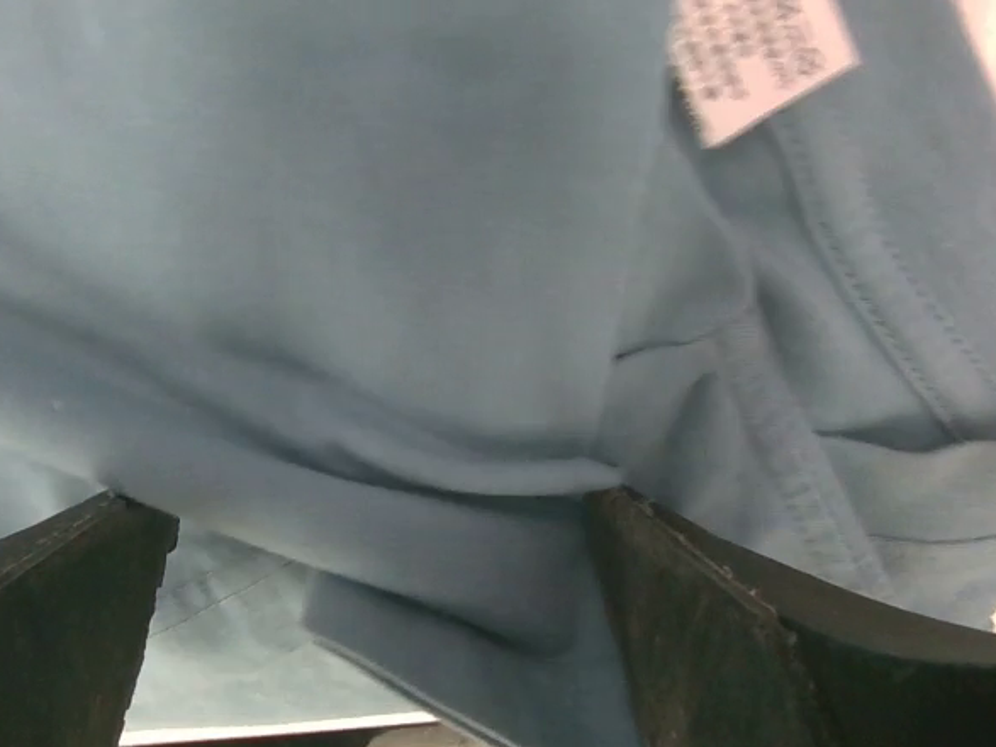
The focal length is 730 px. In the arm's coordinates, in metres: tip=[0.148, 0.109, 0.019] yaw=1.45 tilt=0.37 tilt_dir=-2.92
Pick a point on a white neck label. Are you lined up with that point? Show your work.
White neck label: pixel (757, 58)
Spot straight below the gripper: (387, 491)
Gap right in the image ≈ 0.056 m
Gap up in the image ≈ 0.080 m
Image right, in the arm's axes = (cos(yaw), sin(yaw)) = (cos(1.45), sin(1.45)) = (0.121, 0.993)
Image up, in the arm's axes = (-sin(yaw), cos(yaw)) = (-0.993, 0.121)
Move = gap right × image right + gap up × image up = 0.056 × (0.121, 0.993) + 0.080 × (-0.993, 0.121) = (-0.073, 0.065) m
New position = tip + move = (0.148, 0.109) + (-0.073, 0.065) = (0.075, 0.174) m
Length of the move = √((-0.073)² + 0.065²) = 0.098 m
Lined up (within 0.02 m)? 0.098 ≥ 0.02, so no
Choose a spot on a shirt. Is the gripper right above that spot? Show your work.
Shirt: pixel (216, 255)
Spot straight below the gripper: (387, 491)
Gap right in the image ≈ -0.026 m
Gap up in the image ≈ 0.051 m
Image right, in the arm's axes = (cos(yaw), sin(yaw)) = (cos(1.45), sin(1.45)) = (0.121, 0.993)
Image up, in the arm's axes = (-sin(yaw), cos(yaw)) = (-0.993, 0.121)
Move = gap right × image right + gap up × image up = -0.026 × (0.121, 0.993) + 0.051 × (-0.993, 0.121) = (-0.054, -0.020) m
New position = tip + move = (0.148, 0.109) + (-0.054, -0.020) = (0.094, 0.089) m
Length of the move = √((-0.054)² + (-0.020)²) = 0.058 m
Lined up (within 0.02 m)? 0.058 ≥ 0.02, so no
